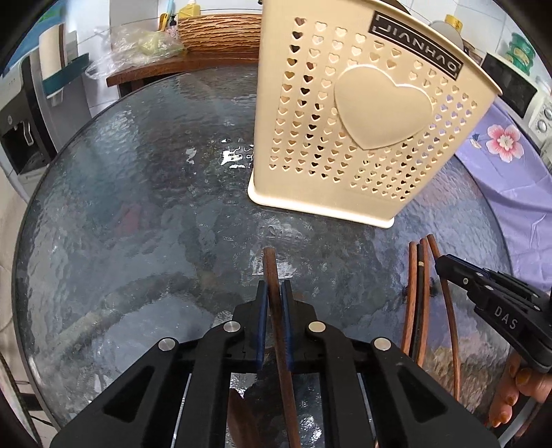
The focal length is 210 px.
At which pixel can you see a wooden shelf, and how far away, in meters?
(165,69), 0.415 meters

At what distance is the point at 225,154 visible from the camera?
0.197 metres

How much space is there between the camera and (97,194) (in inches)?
5.99

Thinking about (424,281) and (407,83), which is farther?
(424,281)

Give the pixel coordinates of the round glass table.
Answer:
(137, 192)

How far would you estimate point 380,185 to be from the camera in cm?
13.5

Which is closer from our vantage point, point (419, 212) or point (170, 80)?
point (419, 212)

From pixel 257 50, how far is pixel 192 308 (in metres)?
0.711

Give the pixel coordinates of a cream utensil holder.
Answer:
(358, 114)

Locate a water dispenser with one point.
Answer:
[20, 131]

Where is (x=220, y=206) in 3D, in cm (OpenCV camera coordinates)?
(-4.4, -2.0, 16.3)

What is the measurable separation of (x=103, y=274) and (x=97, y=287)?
1.2 cm

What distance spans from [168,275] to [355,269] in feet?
0.444

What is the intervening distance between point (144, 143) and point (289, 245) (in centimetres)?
20.3

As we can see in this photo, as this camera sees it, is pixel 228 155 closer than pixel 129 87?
Yes

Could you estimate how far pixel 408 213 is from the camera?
194 millimetres

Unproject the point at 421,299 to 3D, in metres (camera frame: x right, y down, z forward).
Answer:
(0.119, 0.055, 0.136)

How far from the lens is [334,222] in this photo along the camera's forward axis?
0.171 meters

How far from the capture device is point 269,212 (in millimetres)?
167

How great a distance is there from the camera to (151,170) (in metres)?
0.175

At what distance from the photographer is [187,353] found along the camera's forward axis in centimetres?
6.8

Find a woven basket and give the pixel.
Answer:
(220, 33)
